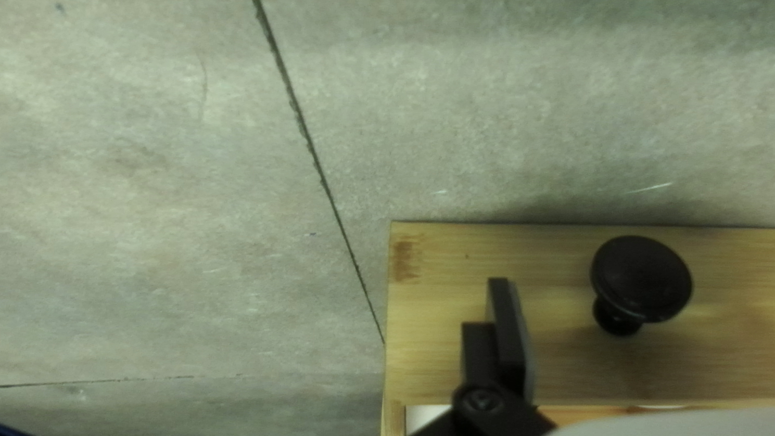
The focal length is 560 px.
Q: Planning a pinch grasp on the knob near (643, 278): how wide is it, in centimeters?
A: 2.9
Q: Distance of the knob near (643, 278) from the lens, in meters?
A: 0.166
